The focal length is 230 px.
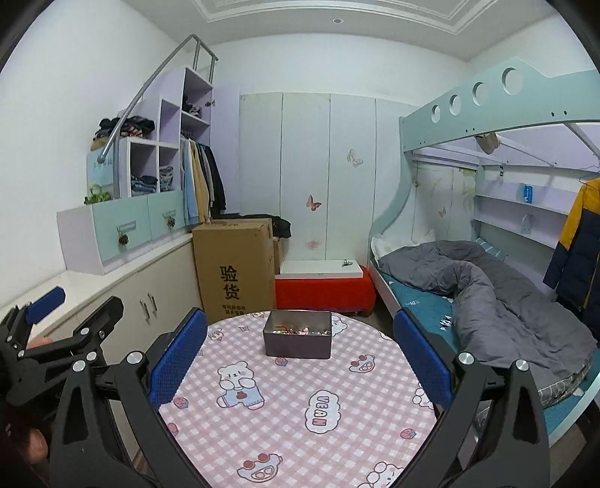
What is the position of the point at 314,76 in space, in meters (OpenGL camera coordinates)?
(0.128, 1.447, -1.614)

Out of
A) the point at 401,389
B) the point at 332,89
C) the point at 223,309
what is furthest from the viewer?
the point at 332,89

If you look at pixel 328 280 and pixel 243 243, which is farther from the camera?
pixel 328 280

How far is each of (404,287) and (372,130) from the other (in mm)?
1280

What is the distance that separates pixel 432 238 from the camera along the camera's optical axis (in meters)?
1.90

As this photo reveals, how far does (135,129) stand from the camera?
0.85m

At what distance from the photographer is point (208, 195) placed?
1.50 meters

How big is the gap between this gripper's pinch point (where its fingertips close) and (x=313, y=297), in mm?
1632

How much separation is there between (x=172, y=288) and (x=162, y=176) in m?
0.66

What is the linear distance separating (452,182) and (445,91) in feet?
3.08

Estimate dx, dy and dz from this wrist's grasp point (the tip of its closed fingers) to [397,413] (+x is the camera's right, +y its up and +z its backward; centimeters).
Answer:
(16.8, -25.3, -16.4)

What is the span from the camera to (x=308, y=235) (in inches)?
77.61

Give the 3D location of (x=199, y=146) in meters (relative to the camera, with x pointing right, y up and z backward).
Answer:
(-0.711, 0.697, -1.446)

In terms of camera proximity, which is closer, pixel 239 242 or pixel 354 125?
pixel 239 242

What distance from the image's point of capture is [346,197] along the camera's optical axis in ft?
6.14

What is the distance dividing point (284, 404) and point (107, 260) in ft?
2.92

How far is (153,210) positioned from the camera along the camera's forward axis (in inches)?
40.80

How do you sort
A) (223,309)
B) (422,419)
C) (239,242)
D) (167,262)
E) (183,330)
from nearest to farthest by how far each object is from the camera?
1. (183,330)
2. (422,419)
3. (167,262)
4. (239,242)
5. (223,309)

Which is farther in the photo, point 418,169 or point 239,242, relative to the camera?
point 418,169

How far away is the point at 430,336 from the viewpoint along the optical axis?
0.08 m

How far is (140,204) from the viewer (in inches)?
36.36

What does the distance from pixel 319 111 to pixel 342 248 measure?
1.19 metres

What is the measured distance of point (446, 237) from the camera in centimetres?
189.8

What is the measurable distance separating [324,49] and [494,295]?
7.361 feet

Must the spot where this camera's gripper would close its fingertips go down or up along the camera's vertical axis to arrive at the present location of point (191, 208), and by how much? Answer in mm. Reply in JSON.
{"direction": "up", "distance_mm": 264}

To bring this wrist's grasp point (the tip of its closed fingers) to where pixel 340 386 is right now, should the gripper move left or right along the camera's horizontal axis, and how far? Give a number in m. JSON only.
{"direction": "right", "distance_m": 0.078}

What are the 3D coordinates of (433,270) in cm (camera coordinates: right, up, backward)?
(85.1, -16.4, -129.2)
